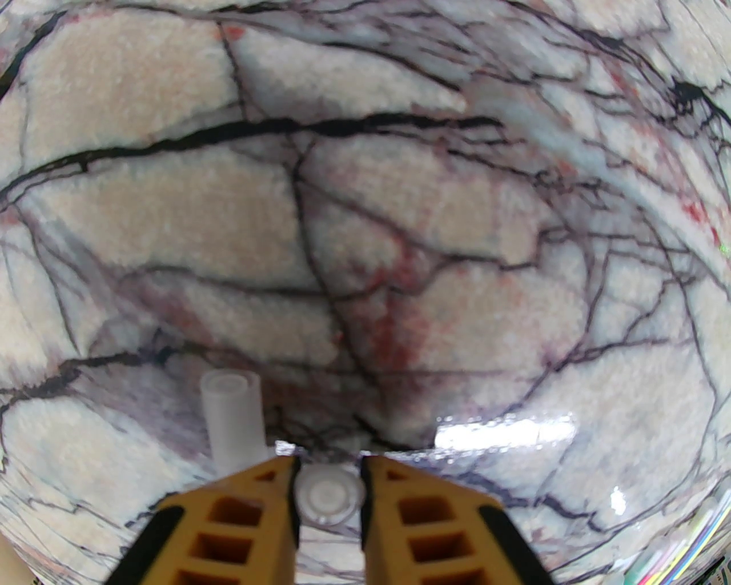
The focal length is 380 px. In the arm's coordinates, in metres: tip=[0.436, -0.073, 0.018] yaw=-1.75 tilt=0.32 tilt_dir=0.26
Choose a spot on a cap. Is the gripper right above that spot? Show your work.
Cap: pixel (328, 496)
Going straight down, the gripper lands at: (315, 441)
Error right in the image ≈ 0.006 m
Error up in the image ≈ 0.004 m
Image right, in the arm's axes = (cos(yaw), sin(yaw)) = (cos(-1.75), sin(-1.75)) = (-0.178, -0.984)
Image up, in the arm's axes = (-sin(yaw), cos(yaw)) = (0.984, -0.178)
Move = error right * image right + error up * image up = 0.006 * (-0.178, -0.984) + 0.004 * (0.984, -0.178) = (0.003, -0.007) m
Goal = tip + move = (0.436, -0.073) + (0.003, -0.007) = (0.439, -0.080) m
Length of the move = sqrt(0.003^2 + (-0.007)^2) = 0.008 m
Lined up (within 0.02 m)? 0.008 < 0.02, so yes
